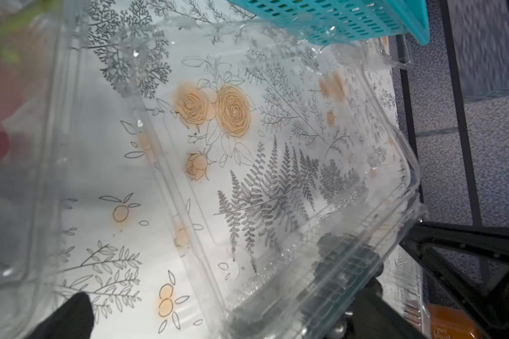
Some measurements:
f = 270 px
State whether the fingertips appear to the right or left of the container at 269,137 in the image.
left
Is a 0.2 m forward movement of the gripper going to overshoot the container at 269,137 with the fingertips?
yes
